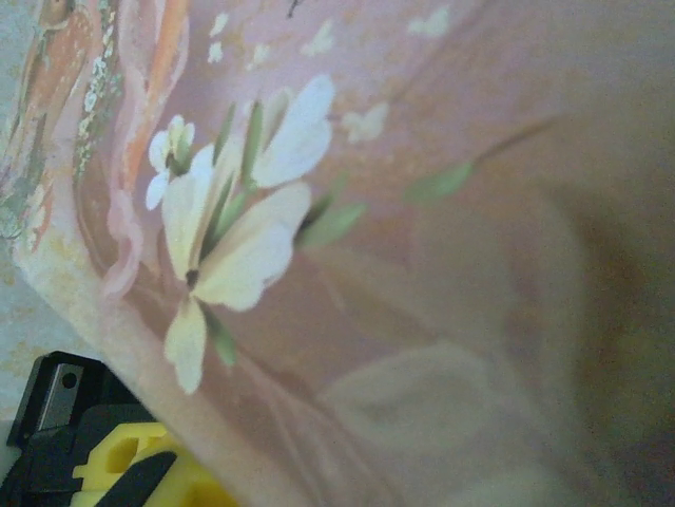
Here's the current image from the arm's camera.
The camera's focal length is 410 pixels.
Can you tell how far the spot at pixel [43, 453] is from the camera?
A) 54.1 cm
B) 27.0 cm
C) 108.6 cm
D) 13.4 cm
D) 13.4 cm
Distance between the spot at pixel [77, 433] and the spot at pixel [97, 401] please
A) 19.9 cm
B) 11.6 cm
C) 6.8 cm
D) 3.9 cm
D) 3.9 cm
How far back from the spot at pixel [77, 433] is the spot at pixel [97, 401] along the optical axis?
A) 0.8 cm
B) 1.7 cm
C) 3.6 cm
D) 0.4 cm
C) 3.6 cm
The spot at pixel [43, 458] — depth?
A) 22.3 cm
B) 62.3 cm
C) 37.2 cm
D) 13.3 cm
D) 13.3 cm
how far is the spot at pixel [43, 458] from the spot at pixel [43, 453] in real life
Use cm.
0.2 cm
